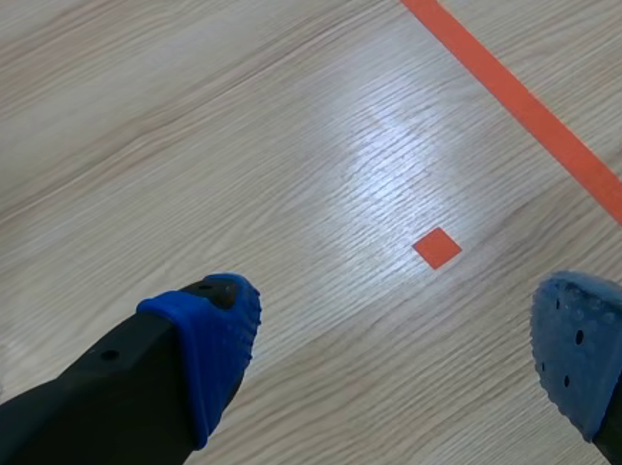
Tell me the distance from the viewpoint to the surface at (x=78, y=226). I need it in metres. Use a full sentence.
The distance from the camera to the surface at (x=78, y=226) is 0.346 metres.
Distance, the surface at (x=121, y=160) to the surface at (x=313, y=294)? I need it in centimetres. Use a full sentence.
Taking depth into account, the surface at (x=121, y=160) and the surface at (x=313, y=294) are 15.4 centimetres apart.
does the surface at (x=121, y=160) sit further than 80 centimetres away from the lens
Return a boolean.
False
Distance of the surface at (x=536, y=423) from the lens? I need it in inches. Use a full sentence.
The surface at (x=536, y=423) is at a depth of 10.2 inches.
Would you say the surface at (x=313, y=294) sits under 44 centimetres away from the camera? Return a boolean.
True
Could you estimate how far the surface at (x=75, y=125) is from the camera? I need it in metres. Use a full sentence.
The camera is separated from the surface at (x=75, y=125) by 0.380 metres.
